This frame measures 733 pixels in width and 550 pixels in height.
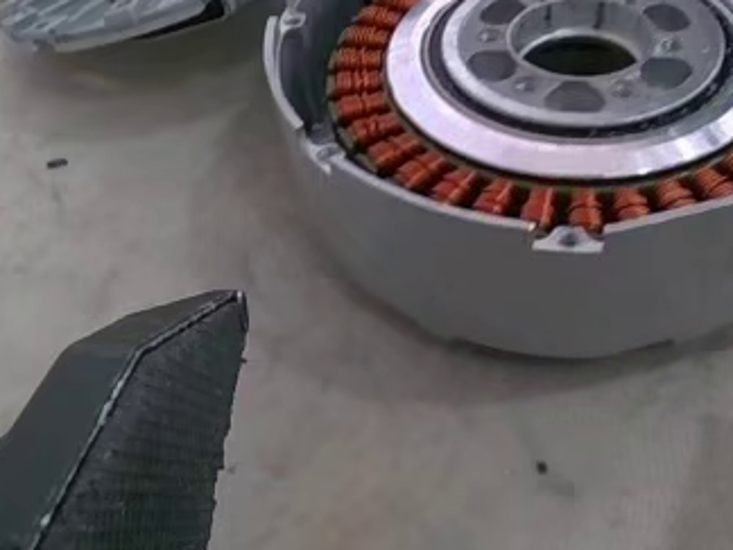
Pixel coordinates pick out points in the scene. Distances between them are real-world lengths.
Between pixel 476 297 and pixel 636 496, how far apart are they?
0.030 meters

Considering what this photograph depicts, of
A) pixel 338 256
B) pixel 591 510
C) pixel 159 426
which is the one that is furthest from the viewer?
pixel 338 256

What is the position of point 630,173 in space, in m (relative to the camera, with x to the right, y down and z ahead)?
(0.034, -0.013, 0.112)

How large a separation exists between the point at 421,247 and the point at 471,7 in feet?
0.170

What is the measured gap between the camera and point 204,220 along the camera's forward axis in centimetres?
14.1

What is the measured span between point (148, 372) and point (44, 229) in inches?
2.94

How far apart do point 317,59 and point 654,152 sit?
0.060m

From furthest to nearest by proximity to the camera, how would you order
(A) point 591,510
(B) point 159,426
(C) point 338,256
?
(C) point 338,256 → (A) point 591,510 → (B) point 159,426

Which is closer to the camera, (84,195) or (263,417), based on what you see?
(263,417)

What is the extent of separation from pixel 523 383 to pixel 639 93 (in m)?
0.045

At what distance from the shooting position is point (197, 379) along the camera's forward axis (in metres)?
0.093

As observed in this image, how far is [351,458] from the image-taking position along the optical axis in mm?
110

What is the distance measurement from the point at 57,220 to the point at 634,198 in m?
0.090

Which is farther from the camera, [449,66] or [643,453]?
[449,66]

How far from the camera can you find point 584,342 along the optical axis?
11.1 cm

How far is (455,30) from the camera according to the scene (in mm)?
138

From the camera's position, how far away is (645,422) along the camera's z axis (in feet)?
0.353

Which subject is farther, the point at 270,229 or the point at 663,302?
the point at 270,229

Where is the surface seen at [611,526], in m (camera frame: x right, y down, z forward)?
(0.028, 0.029, 0.100)

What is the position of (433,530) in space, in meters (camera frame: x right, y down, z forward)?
(0.008, 0.029, 0.102)

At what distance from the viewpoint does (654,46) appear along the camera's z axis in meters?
0.130

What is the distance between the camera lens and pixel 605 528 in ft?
0.326

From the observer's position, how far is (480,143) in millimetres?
120
